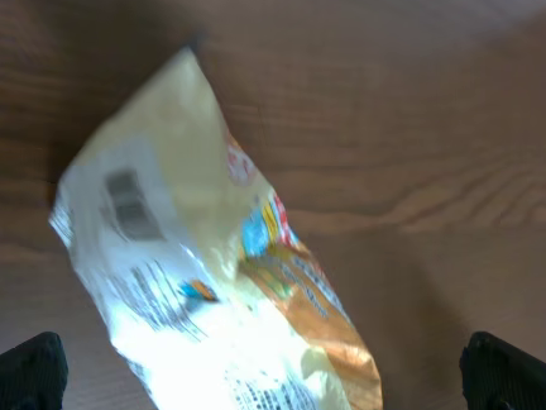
My fingers vs the snack bag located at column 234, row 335: how far apart, left to right? Use a full sentence.
The side offset from the fingertips to the snack bag works out to 0.009 m to the left.
I'd like the distance from the camera to the snack bag. Use a full sentence.
In this image, the depth of the snack bag is roughly 0.147 m.
